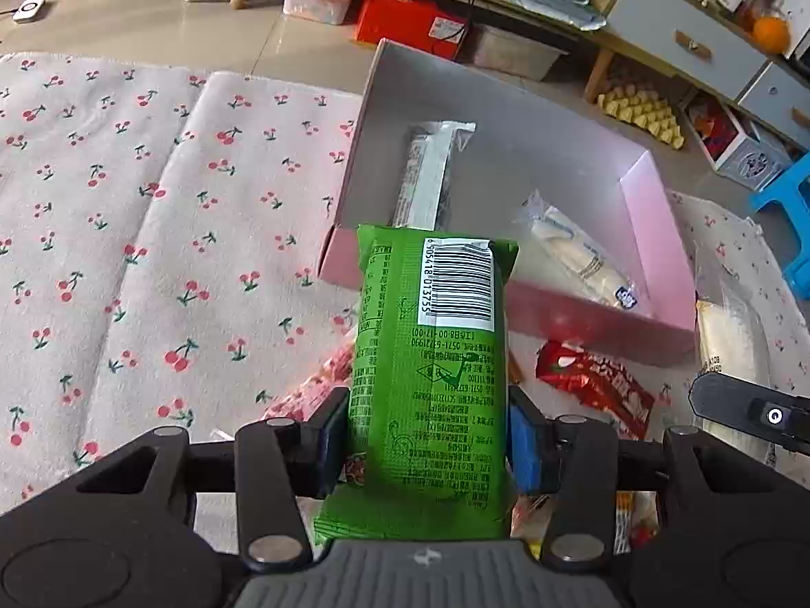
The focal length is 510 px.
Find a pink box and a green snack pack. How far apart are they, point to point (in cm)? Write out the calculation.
Pink box: at (657, 253), depth: about 37.5 cm
Green snack pack: at (433, 363), depth: about 13.1 cm
Difference in the image plane: about 18.6 cm
Depth difference = 37.5 - 13.1 = 24.4 cm
Total distance = sqrt(difference in the image plane^2 + depth difference^2) = sqrt(18.6^2 + 24.4^2) = 30.7 cm
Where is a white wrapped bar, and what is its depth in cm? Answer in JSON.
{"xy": [430, 173], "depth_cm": 30.4}
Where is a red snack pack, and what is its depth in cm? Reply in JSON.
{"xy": [595, 380], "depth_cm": 27.3}
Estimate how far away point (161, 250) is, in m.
0.25
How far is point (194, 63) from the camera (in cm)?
83.4
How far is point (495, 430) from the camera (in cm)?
12.3
